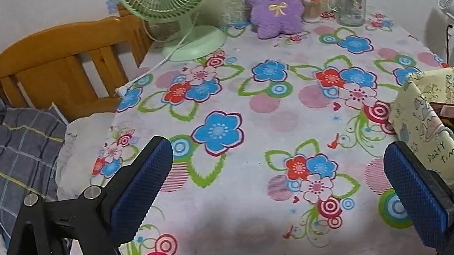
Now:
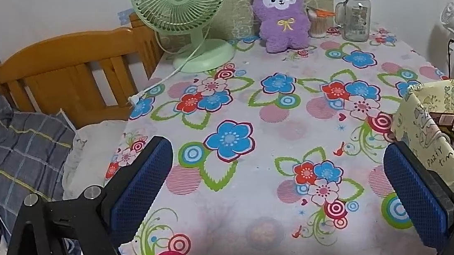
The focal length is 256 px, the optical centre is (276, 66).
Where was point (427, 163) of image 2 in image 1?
[428, 159]
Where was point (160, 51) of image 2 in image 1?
[148, 39]
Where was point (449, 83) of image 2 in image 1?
[450, 71]
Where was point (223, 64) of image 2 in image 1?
[213, 51]
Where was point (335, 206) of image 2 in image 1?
[329, 204]
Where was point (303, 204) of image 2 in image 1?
[295, 201]
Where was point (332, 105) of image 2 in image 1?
[326, 93]
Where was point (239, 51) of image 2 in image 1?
[230, 37]
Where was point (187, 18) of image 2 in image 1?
[174, 4]
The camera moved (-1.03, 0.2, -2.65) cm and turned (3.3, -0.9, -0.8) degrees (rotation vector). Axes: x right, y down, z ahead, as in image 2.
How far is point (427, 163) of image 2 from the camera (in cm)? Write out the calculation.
In image 1: (428, 159)
Lens distortion: too large to triangulate
Depth by eye ≈ 25.9 cm
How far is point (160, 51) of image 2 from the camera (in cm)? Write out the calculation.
In image 1: (148, 39)
Lens distortion: too large to triangulate
Depth by eye ≈ 75.4 cm
